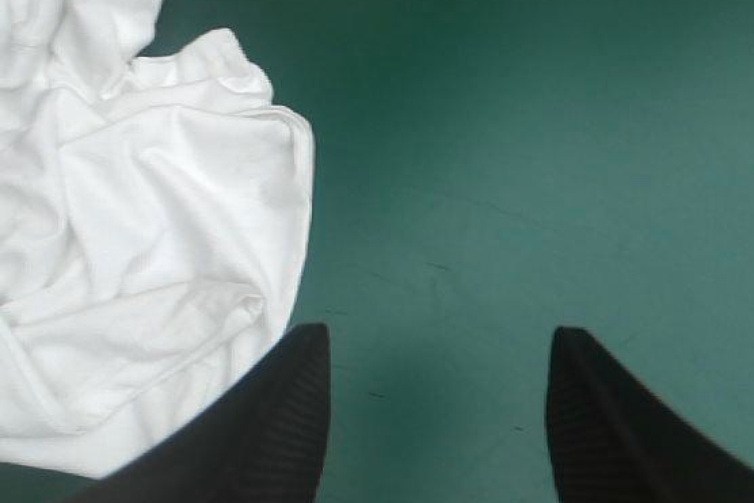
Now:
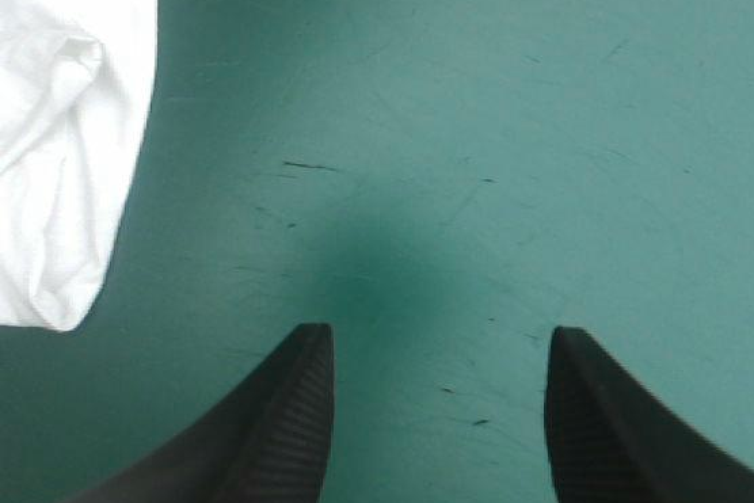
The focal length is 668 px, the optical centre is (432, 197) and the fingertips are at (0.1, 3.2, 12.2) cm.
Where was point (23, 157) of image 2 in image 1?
[188, 366]
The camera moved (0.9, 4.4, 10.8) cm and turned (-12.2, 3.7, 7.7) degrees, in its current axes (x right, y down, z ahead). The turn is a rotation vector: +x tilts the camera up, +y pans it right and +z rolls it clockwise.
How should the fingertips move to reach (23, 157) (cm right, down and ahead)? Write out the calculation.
In image 1: (188, 366)
Lens distortion: small
Corrected for the turn = (188, 366) rotated by (12.2, -3.7, -7.7) degrees = (163, 256)
Disparity in x = 163 - 23 = 140 px
Pixels from centre = 163 - 432 = -269 px
Depth = (focal length × move right - pixels from centre × move ahead) / disparity = (668 × 0.9 - (-269) × 10.8) / 140 = (601.2 - (-2905.2)) / 140 = 3506.4 / 140 = 25.0 cm
Right of the camera ≈ -15.1 cm
Down from the camera ≈ -1.5 cm
Offset = (right, down, depth) - fingertips = (-15.1, -1.5, 25.0) - (0.1, 3.2, 12.2) = (-15.2, -4.7, 12.8) cm
If I closed now, would that point be between the fingertips? no
